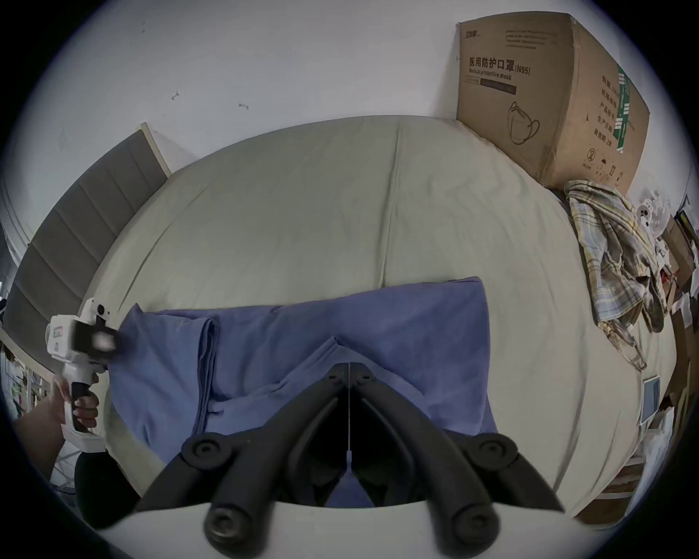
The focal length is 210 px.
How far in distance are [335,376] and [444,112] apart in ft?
3.595

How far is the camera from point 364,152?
421 millimetres

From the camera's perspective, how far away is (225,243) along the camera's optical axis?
0.283 metres

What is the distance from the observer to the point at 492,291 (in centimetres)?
19.4

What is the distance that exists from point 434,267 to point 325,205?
18.6cm

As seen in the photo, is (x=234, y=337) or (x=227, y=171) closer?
(x=234, y=337)

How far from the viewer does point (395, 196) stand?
0.987ft

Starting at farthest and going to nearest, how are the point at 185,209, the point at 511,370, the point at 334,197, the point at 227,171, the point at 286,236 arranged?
the point at 227,171 > the point at 185,209 > the point at 334,197 > the point at 286,236 > the point at 511,370

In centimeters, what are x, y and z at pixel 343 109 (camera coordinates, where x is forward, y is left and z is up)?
(70.1, 2.6, 74.0)

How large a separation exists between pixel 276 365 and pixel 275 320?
0.045m

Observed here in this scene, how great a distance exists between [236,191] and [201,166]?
53.2 centimetres

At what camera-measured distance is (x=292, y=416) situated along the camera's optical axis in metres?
0.061

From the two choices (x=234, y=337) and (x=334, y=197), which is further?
(x=334, y=197)

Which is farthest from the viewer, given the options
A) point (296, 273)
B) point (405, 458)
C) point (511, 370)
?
point (296, 273)

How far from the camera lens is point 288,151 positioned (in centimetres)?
49.2

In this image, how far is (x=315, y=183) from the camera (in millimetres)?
350

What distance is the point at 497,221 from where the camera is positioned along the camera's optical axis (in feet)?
0.842

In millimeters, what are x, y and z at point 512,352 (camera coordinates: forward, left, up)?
(155, -161, -72)

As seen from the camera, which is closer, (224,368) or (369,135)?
(224,368)

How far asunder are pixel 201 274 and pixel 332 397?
0.918 ft

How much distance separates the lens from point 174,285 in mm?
251

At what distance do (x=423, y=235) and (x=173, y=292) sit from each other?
0.371 meters

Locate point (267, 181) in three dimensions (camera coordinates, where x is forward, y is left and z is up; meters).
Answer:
(0.390, 0.176, 0.213)
